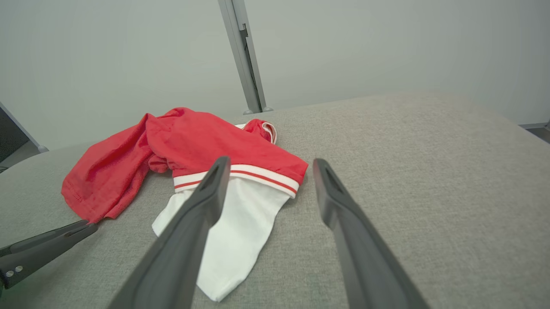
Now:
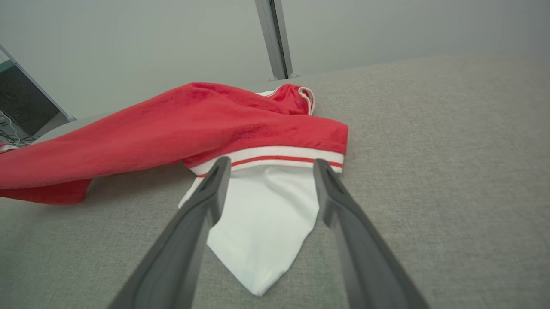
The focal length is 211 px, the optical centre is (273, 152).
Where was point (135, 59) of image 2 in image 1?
[115, 92]
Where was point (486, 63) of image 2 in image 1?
[419, 101]
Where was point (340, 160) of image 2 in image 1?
[294, 185]
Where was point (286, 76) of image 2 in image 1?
[260, 109]
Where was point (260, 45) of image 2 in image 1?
[236, 82]
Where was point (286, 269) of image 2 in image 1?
[243, 279]
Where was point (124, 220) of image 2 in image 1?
[98, 246]
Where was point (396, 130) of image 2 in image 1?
[342, 157]
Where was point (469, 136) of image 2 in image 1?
[398, 161]
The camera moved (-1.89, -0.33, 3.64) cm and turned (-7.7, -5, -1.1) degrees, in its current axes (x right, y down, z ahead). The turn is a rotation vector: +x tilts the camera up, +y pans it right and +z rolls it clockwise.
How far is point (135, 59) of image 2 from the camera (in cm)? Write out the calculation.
Match in image 1: (115, 92)
Lens distortion: small
Without the rotation = (115, 92) rotated by (7.7, 5, 1.1) degrees = (137, 62)
Disparity in y = 62 - 59 = 3 px, too small to triangulate
Depth by eye ≈ 71.3 cm
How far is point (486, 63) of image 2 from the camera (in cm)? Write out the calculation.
Match in image 1: (419, 101)
Lens distortion: too large to triangulate
Depth by eye ≈ 28.2 cm
